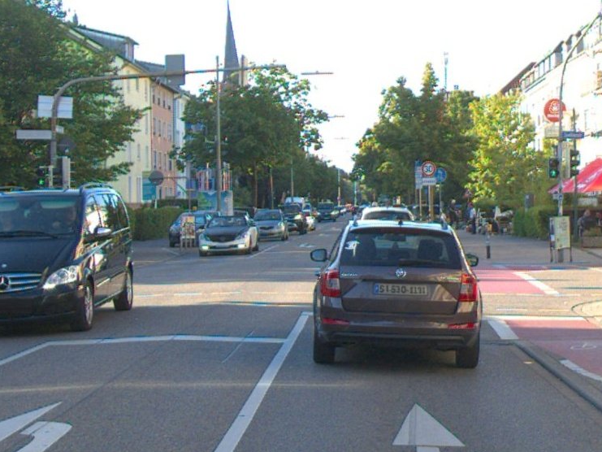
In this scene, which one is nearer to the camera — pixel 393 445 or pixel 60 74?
pixel 393 445

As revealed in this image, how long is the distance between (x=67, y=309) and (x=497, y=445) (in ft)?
31.7

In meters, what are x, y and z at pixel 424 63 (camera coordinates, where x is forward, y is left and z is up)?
(57.86, -5.48, 6.86)

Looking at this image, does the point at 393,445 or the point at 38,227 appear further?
the point at 38,227

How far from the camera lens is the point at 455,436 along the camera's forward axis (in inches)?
358

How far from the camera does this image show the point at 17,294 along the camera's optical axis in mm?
17254

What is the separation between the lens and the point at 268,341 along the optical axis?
15.9 meters

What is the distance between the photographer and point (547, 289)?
81.1ft

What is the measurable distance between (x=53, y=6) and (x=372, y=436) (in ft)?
132

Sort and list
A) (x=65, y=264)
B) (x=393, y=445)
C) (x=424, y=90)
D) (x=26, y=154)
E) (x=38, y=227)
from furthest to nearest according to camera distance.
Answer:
(x=424, y=90) → (x=26, y=154) → (x=38, y=227) → (x=65, y=264) → (x=393, y=445)

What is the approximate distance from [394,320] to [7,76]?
3754 centimetres

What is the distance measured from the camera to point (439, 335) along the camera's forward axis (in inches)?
487

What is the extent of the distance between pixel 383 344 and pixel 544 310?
8760 mm

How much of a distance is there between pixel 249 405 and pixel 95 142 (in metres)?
40.8

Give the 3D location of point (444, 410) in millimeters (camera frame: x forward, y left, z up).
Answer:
(10345, -1140, -1390)

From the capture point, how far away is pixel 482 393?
11529 millimetres

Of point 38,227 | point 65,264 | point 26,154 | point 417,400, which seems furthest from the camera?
point 26,154

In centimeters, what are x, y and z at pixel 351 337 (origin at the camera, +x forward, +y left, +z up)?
(1243, -48, -101)

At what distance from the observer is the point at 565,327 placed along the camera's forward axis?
18222 mm

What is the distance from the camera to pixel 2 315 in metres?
17.4

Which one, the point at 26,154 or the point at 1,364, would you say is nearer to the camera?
the point at 1,364

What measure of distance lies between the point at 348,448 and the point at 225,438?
2.99ft

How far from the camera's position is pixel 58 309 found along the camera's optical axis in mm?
17425
